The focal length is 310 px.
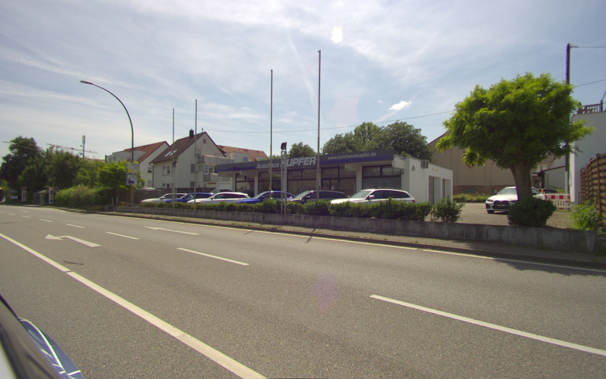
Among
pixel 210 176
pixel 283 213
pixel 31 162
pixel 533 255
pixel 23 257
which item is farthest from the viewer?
pixel 31 162

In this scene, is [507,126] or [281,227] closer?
[507,126]

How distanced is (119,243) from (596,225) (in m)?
13.2

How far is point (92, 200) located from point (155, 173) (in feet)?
89.1

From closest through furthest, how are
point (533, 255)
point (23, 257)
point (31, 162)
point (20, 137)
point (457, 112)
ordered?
point (533, 255) → point (23, 257) → point (457, 112) → point (31, 162) → point (20, 137)

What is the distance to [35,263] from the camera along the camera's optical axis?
6948mm

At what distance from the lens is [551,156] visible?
811cm

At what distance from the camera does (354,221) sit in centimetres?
1102

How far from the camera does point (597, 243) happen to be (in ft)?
21.6

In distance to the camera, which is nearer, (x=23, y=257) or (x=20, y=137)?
(x=23, y=257)

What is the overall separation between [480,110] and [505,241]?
11.0ft

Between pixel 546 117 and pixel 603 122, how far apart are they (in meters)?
11.5

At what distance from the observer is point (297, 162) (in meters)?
26.2

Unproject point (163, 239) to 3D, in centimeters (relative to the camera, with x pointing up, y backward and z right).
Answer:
(-164, -1040, -447)

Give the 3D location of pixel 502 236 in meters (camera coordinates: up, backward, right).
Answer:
(-1.19, -7.99, 5.19)

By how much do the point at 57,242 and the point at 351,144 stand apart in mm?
47153

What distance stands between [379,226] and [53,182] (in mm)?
60867

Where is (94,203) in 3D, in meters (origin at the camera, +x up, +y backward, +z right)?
(-1.36, -29.39, -19.02)

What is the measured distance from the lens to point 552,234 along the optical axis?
721 centimetres

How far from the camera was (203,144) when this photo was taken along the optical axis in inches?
2087

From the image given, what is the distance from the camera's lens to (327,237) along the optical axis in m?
10.1

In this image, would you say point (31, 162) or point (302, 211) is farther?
point (31, 162)

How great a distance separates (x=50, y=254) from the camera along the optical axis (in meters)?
7.92
